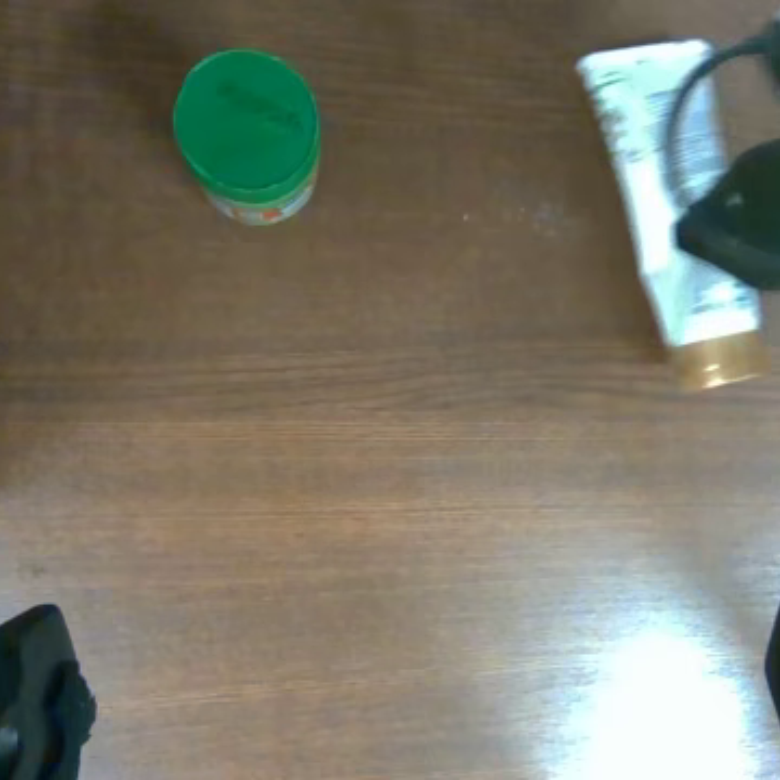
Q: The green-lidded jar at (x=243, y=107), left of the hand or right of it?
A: left
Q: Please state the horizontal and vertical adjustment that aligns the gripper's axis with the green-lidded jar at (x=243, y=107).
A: 84 mm left, then 48 mm up
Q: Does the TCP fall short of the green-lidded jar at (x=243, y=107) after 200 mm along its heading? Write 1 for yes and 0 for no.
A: 1
